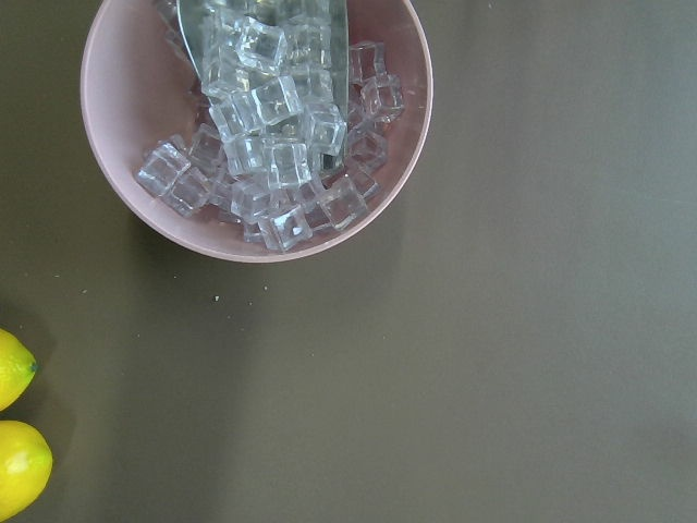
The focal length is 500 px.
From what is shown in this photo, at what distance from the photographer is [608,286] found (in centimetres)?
38.2

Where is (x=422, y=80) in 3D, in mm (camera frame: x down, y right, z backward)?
(-106, 42, -296)

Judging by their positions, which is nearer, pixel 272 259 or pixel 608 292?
pixel 272 259

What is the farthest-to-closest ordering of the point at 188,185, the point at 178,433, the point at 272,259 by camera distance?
the point at 178,433
the point at 188,185
the point at 272,259

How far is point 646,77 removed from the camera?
384mm

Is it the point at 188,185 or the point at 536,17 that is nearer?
the point at 188,185

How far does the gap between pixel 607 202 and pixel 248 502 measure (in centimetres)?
35.3

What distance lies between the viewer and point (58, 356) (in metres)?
0.375

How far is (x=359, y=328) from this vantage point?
1.243 feet

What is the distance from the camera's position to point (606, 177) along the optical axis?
0.383 metres

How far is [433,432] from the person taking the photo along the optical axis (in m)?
0.379

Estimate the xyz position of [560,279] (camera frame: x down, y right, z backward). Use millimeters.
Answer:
(15, 159, -382)

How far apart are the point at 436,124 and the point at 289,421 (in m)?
0.249

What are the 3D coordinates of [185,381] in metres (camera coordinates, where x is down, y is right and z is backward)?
(0.091, -0.123, -0.376)

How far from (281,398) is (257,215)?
0.491ft

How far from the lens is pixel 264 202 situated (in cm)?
30.2

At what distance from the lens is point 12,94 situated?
377 mm

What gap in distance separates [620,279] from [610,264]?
0.54 inches

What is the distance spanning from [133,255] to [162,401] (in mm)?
111

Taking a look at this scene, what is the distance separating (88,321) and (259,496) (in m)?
0.182

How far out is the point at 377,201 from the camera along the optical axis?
0.978 ft

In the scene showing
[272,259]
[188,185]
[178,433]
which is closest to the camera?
[272,259]

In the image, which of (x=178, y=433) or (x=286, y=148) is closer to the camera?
(x=286, y=148)
